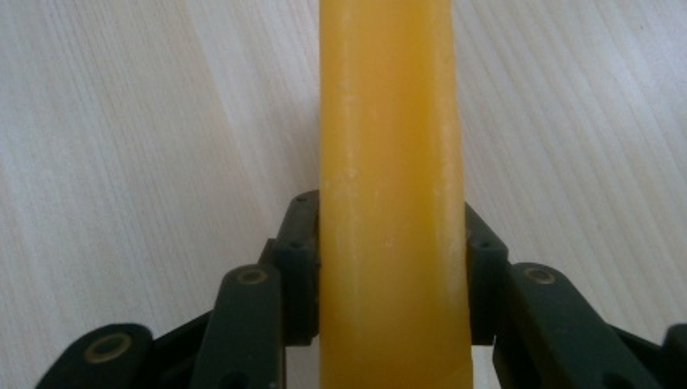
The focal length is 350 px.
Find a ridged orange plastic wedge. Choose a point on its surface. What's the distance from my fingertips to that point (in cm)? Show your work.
Where the fingertips would meet: at (370, 214), depth ≈ 11.2 cm
Ridged orange plastic wedge: at (394, 315), depth ≈ 7.0 cm
Ahead = object depth − fingertip depth = 7.0 − 11.2 = -4.2 cm
Right of the fingertips ≈ 0.1 cm
Down from the fingertips ≈ 1.8 cm
Straight-line distance = √(ahead² + right² + down²) = √((-4.2)² + 0.1² + 1.8²) = 4.6 cm
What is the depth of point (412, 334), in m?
0.070
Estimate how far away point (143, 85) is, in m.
0.145
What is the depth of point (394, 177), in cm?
7.3
